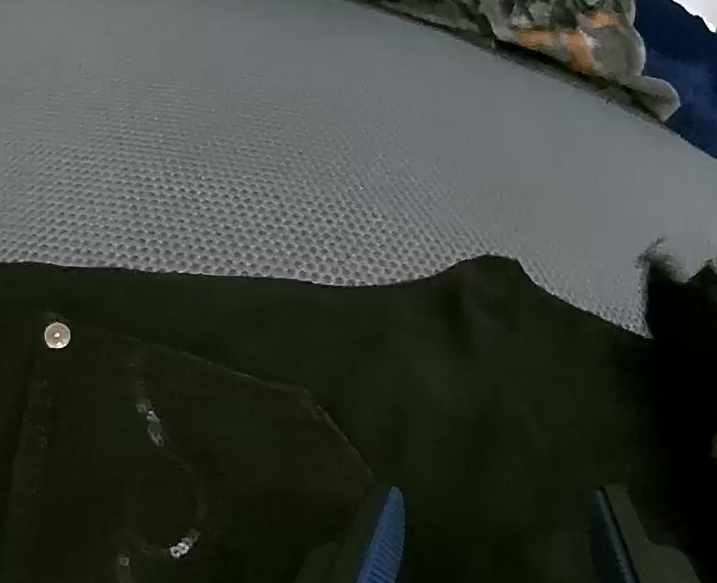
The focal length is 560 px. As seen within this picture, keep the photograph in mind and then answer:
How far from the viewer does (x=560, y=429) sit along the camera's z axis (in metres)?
0.230

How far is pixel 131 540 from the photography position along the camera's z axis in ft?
0.514

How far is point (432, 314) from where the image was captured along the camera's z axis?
25.0 cm

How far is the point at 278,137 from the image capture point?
320mm

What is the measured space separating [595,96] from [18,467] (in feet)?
1.837

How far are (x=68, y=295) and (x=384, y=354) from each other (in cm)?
13.2

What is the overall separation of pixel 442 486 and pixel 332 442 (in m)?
0.044

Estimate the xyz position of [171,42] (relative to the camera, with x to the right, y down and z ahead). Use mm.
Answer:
(-142, -177, 361)

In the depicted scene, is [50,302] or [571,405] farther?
[571,405]

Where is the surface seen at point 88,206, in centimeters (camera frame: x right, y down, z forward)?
(-13.3, -4.3, 25.0)

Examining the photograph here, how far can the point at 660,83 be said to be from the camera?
1.588 feet

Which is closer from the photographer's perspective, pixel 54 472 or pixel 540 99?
pixel 54 472

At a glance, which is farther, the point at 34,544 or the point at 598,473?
the point at 598,473

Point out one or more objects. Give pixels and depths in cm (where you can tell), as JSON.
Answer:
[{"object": "grey mattress", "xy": [216, 115], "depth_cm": 31.8}, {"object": "frayed leg hem", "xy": [700, 316]}]

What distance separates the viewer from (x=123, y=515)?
0.161 metres

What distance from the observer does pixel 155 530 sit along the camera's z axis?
16.1cm

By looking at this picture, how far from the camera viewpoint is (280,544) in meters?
0.170

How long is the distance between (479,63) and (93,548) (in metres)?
0.466
